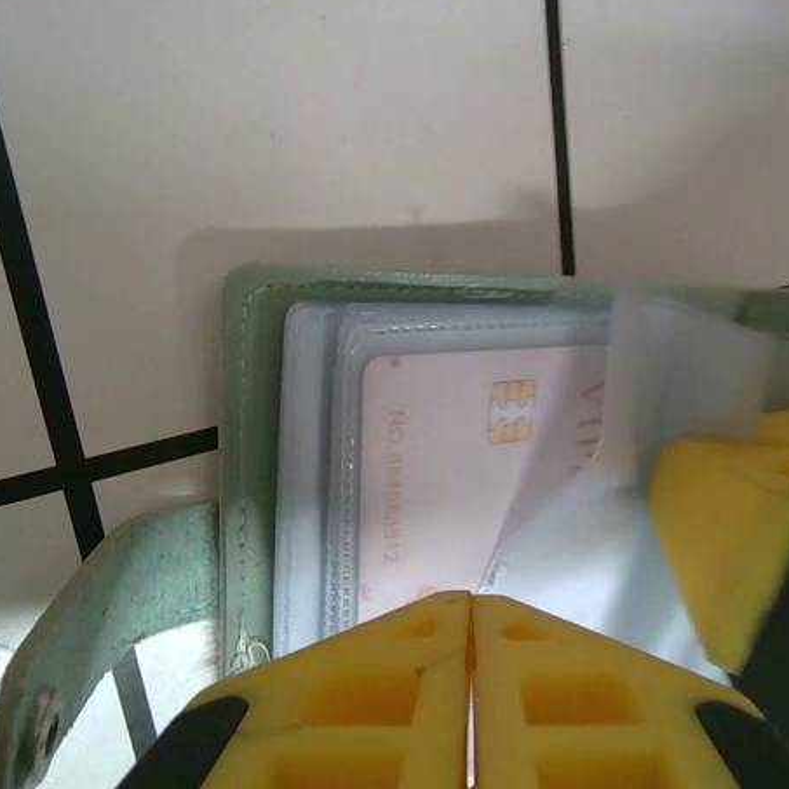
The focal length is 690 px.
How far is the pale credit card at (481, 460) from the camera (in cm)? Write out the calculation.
Actual size ≈ 4.6 cm
Edges: (480, 582), (483, 350)
Apparent size = √((483 - 480)² + (582 - 350)²) = 232 px
Distance from the camera = focal length · actual size / apparent size = 690 · 4.6 / 232 = 13.7 cm
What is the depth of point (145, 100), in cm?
10.2
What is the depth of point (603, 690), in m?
0.07
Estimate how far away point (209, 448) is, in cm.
11.5
